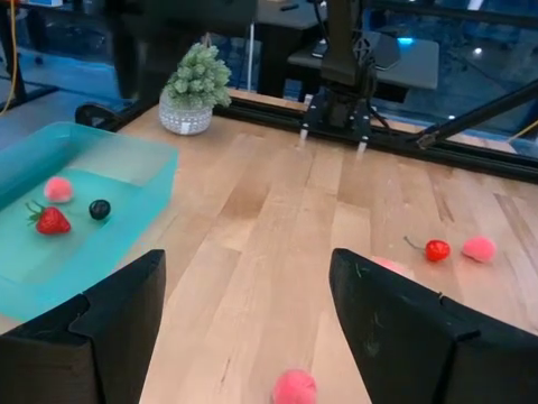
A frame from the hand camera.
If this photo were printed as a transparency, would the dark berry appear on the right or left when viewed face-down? right
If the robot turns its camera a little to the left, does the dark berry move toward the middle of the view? yes
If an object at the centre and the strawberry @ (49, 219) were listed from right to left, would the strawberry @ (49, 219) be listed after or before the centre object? after
